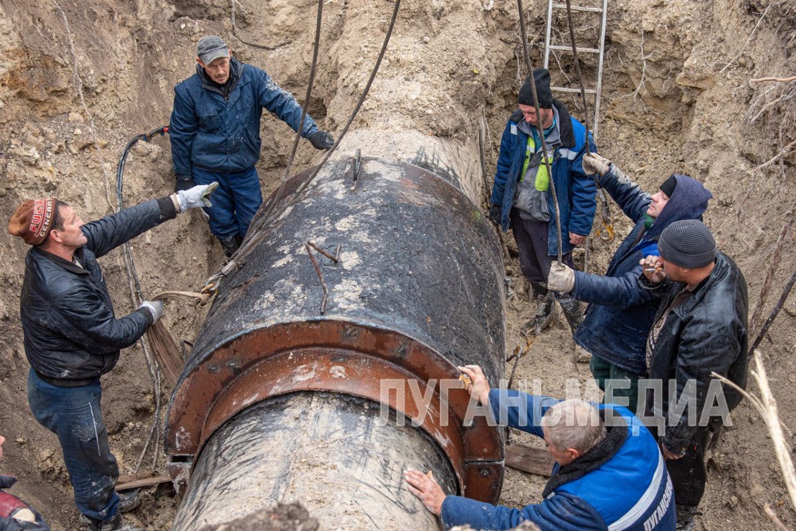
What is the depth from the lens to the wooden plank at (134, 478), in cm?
425.0
